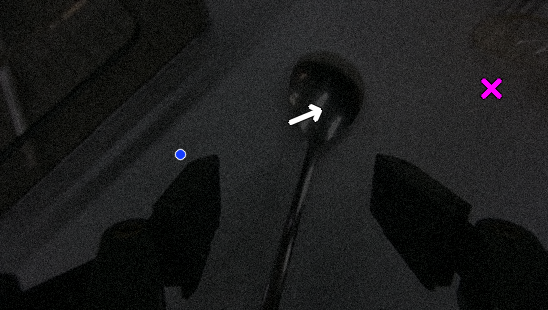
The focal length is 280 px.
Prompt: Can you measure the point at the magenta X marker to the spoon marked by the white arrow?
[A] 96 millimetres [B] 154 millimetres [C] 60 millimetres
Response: A

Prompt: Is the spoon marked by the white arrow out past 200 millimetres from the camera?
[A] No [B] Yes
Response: A

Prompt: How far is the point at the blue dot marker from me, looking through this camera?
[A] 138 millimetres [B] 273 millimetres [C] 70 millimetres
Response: A

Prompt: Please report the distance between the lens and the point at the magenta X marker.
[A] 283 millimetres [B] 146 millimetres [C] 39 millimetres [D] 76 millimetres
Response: B

